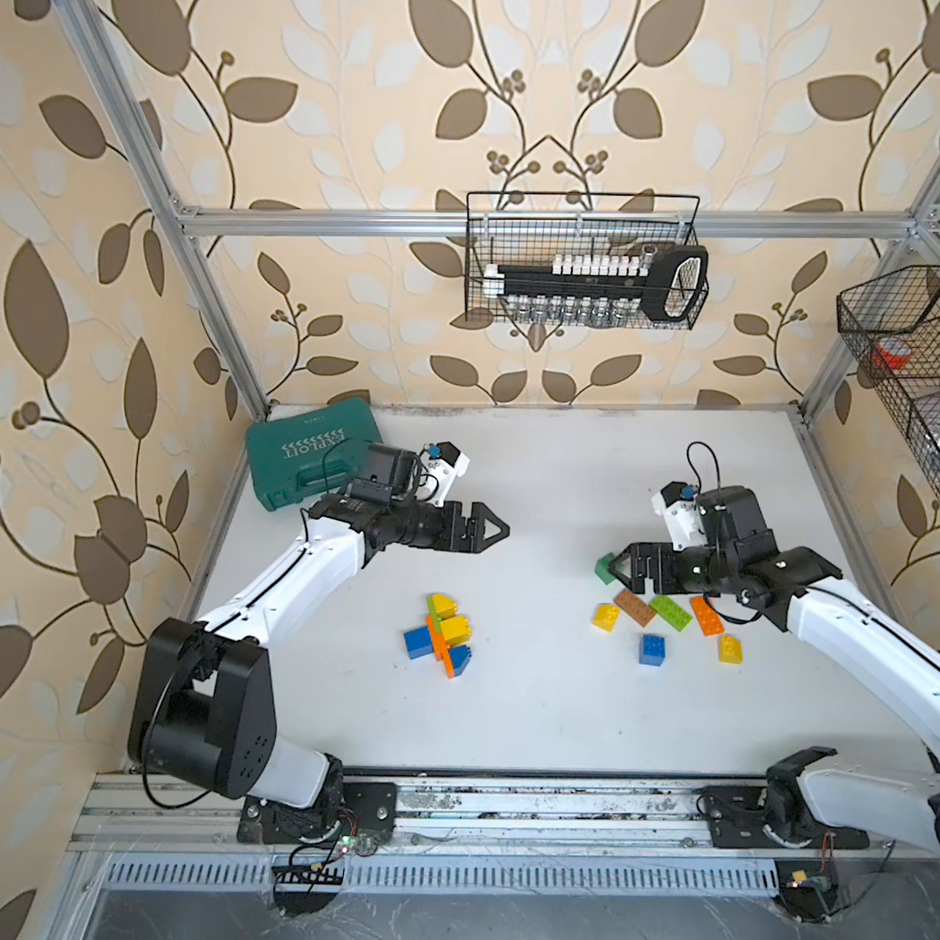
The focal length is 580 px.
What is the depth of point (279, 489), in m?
1.04
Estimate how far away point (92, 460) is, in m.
0.78
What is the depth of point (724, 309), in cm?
107.4
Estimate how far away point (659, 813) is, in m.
0.76
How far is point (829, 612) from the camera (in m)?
0.54
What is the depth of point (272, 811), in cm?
69.4
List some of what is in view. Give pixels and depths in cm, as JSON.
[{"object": "yellow lego brick on assembly", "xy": [457, 630], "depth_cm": 89.6}, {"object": "orange lego brick", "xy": [442, 648], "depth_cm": 87.4}, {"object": "small blue lego brick", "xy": [419, 642], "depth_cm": 88.2}, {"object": "black white tool in basket", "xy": [672, 282], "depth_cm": 84.8}, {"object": "red object in basket", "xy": [892, 350], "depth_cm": 88.7}, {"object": "lime green lego plate", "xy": [668, 609], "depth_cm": 93.4}]
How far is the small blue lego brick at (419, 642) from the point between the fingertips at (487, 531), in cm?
20.9
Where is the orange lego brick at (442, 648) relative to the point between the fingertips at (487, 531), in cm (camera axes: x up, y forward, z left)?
-18.2, 3.6, 6.8
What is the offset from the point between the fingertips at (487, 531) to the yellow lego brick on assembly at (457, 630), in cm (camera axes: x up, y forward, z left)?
-16.0, 5.7, 4.9
